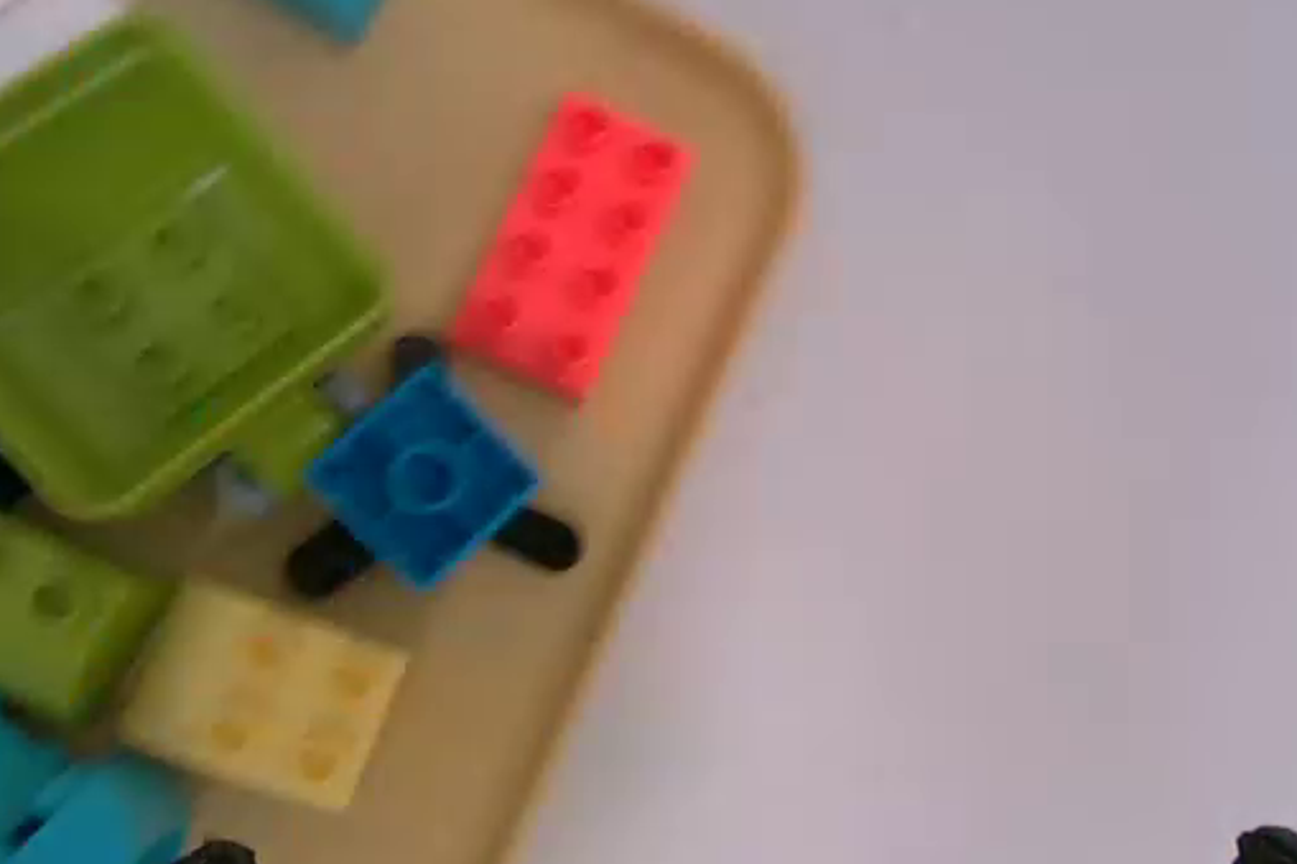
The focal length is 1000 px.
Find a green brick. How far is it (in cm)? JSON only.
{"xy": [31, 610], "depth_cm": 16.7}
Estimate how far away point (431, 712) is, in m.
0.211
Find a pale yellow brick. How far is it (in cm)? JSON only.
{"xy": [263, 694], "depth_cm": 18.5}
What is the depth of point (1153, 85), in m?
0.270
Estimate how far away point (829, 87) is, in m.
0.247
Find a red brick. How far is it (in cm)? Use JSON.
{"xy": [574, 248], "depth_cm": 21.4}
